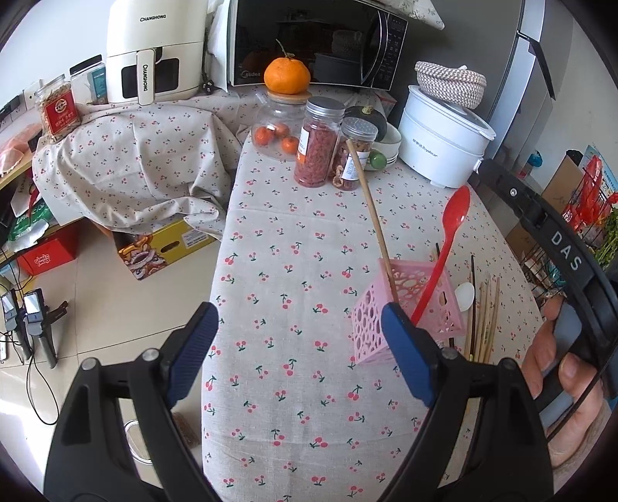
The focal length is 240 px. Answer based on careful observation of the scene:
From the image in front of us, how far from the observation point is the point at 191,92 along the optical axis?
416 mm

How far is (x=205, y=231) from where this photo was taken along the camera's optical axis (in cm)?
59.5

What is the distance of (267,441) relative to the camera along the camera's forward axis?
0.544 feet

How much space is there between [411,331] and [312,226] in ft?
0.88

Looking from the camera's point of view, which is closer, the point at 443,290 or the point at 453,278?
the point at 443,290

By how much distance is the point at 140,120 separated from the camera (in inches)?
14.21

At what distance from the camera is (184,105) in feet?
1.31

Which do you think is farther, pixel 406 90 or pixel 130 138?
pixel 406 90

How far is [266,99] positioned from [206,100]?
0.14 metres

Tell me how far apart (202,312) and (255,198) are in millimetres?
287

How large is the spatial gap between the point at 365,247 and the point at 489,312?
24.5cm

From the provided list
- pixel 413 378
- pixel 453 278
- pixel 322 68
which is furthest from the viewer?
pixel 322 68

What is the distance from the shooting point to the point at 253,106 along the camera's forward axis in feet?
1.54

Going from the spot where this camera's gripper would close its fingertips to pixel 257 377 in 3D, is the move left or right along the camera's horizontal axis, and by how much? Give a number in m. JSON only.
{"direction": "left", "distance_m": 0.041}

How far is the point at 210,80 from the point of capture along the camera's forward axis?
0.43 meters

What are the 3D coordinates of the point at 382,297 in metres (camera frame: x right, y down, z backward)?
(0.068, 0.045, -0.183)

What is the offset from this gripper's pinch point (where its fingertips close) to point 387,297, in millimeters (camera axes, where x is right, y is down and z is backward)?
(70, 8, -42)

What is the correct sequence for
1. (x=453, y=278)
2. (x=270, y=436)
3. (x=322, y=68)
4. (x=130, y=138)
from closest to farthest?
1. (x=270, y=436)
2. (x=453, y=278)
3. (x=130, y=138)
4. (x=322, y=68)

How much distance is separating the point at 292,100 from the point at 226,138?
7.88 inches

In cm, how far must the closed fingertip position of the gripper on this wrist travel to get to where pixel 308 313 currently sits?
14.1

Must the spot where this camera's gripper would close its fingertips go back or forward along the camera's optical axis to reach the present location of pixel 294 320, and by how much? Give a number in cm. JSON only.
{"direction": "forward", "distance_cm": 12.5}

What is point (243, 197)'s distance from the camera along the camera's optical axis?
36.2cm

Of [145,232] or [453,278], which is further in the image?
[145,232]

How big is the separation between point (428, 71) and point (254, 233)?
0.48 metres

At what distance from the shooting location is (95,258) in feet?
1.89

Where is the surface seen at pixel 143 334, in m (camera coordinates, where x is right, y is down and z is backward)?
(-0.400, 0.235, -0.484)

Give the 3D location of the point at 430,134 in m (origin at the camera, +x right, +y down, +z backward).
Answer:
(0.273, -0.224, -0.398)
